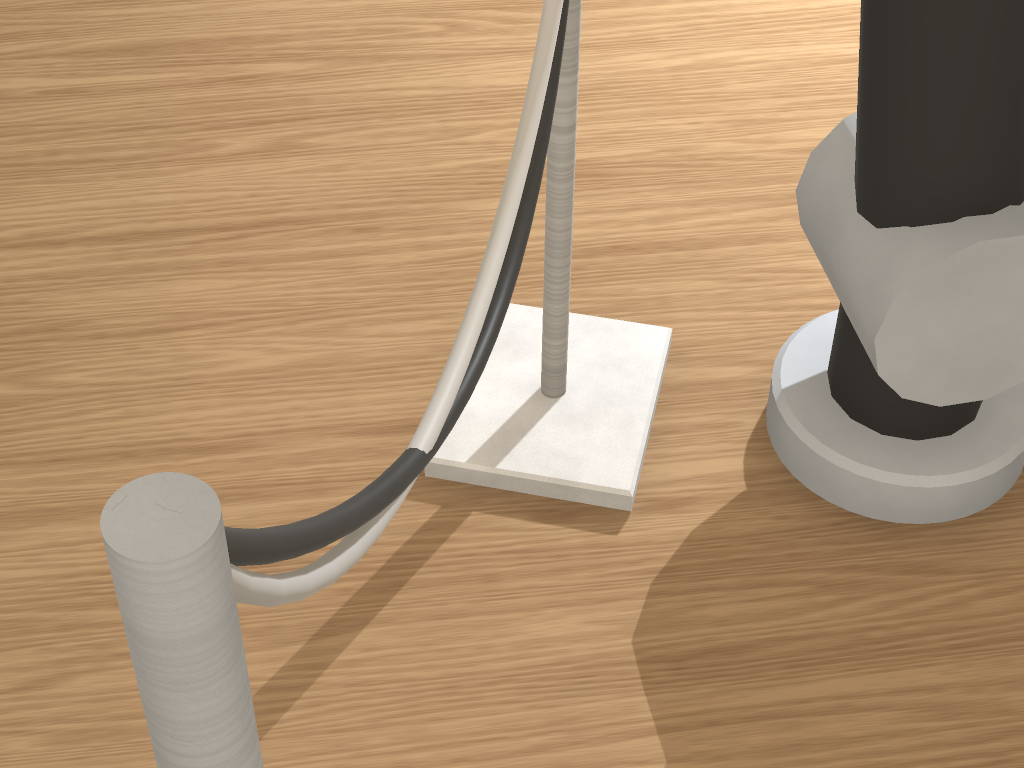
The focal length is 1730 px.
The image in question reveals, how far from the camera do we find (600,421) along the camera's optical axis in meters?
0.902

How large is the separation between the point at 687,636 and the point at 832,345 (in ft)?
0.572

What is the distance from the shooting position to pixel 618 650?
2.672 feet

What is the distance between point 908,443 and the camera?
86.5 cm

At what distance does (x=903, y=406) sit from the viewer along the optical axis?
853 mm

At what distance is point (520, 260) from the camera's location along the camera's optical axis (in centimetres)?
71.9

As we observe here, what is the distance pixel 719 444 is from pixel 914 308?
16.7 centimetres

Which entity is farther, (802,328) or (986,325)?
(802,328)

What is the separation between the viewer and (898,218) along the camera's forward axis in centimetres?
77.9

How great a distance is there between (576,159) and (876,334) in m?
0.353

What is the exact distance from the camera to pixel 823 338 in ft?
3.018

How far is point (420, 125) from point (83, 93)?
0.225 m

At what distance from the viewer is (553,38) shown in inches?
28.25

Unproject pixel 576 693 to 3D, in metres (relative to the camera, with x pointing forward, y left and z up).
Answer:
(0.797, -0.030, -0.142)

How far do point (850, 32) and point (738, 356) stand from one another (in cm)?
34.6

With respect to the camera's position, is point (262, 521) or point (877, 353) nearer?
point (877, 353)

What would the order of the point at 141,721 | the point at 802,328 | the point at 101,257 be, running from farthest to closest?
the point at 101,257, the point at 802,328, the point at 141,721

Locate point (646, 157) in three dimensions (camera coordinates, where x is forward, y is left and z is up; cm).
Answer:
(109.2, -8.5, 14.3)

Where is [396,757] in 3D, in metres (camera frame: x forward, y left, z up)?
(0.771, 0.051, -0.166)

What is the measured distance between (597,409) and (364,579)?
0.513ft

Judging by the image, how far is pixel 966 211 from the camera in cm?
76.5

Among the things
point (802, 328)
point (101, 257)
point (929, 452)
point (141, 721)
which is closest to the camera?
point (141, 721)

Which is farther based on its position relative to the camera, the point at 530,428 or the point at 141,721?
the point at 530,428
